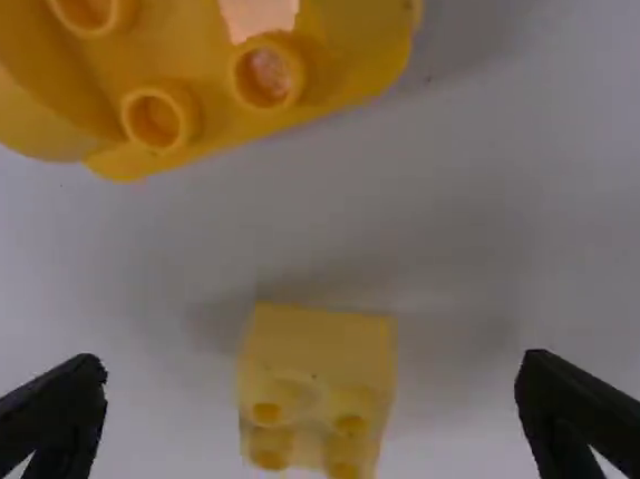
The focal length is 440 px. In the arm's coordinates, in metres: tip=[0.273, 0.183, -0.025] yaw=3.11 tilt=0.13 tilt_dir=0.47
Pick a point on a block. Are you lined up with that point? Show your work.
Block: pixel (318, 383)
Spot straight below the gripper: (313, 377)
Error right in the picture ≈ 0.002 m
Error up in the picture ≈ 0.008 m
Picture right, in the arm's axes = (cos(yaw), sin(yaw)) = (cos(3.11), sin(3.11)) = (-1.000, 0.032)
Picture up, in the arm's axes = (-sin(yaw), cos(yaw)) = (-0.032, -1.000)
Move = error right * picture right + error up * picture up = 0.002 * (-1.000, 0.032) + 0.008 * (-0.032, -1.000) = (-0.002, -0.008) m
Goal = tip + move = (0.273, 0.183) + (-0.002, -0.008) = (0.271, 0.175) m
Length of the move = sqrt((-0.002)^2 + (-0.008)^2) = 0.008 m
Lined up (within 0.02 m)? 0.008 < 0.02, so yes
